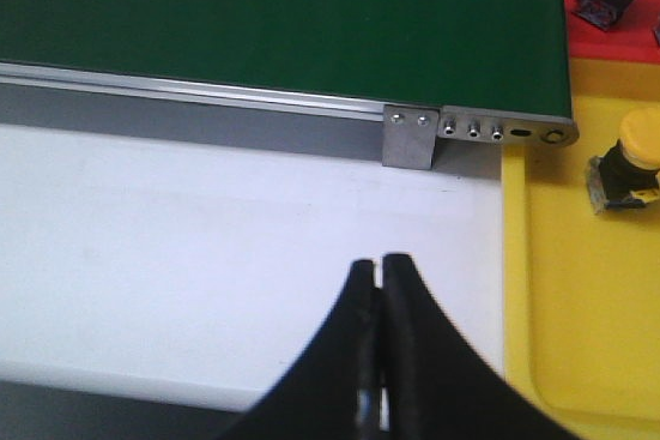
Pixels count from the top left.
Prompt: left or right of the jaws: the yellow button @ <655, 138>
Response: right

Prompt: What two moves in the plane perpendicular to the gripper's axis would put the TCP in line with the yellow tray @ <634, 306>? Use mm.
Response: right: 148 mm; down: 143 mm

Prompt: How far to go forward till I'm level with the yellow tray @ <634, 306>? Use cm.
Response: 19.8 cm

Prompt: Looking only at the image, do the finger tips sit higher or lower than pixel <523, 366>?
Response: higher

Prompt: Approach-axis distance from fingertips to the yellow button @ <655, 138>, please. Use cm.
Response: 20.7 cm

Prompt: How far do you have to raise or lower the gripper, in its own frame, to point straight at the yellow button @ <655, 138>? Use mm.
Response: down: 41 mm

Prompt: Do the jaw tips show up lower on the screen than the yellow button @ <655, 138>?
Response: yes

